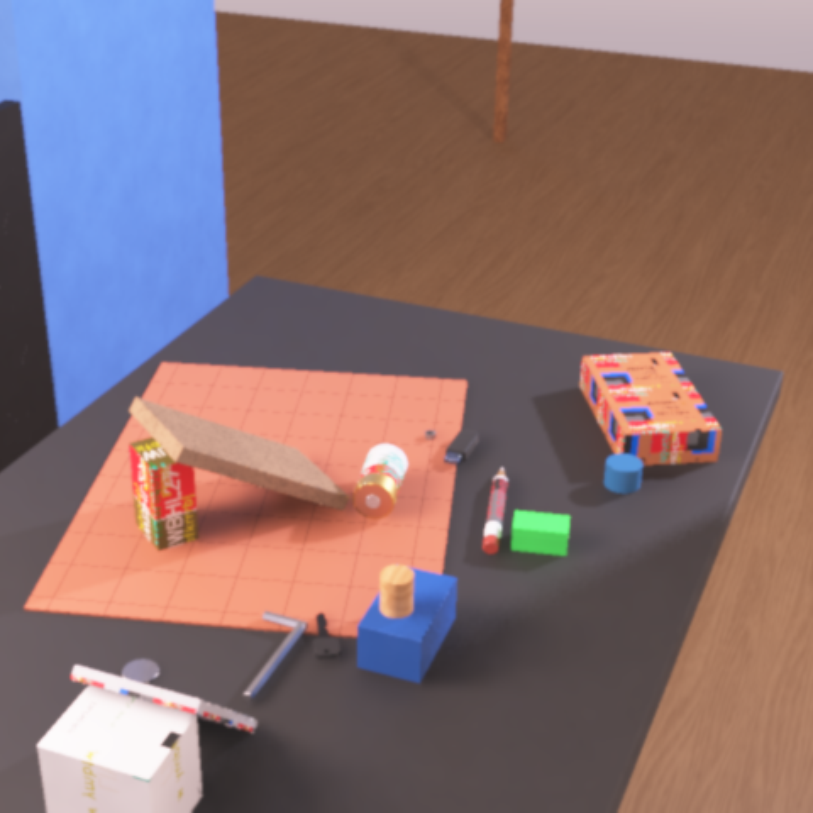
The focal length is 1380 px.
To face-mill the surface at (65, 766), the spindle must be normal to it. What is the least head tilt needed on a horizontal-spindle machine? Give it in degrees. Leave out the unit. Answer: 0
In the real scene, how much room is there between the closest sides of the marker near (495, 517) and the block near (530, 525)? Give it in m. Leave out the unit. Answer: 0.009
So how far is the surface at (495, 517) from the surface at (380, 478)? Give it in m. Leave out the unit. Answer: 0.094
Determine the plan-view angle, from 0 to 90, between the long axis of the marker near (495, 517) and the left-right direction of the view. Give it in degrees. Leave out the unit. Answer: 82
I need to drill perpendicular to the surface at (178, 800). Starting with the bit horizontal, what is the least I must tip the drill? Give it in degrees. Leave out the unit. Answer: 0
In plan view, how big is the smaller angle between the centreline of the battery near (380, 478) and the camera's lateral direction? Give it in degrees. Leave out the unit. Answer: 80
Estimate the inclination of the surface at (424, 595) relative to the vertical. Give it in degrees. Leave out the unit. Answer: 90
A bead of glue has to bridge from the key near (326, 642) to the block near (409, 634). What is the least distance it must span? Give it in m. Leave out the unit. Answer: 0.015
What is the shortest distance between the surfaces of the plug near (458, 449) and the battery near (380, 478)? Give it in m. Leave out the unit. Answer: 0.041
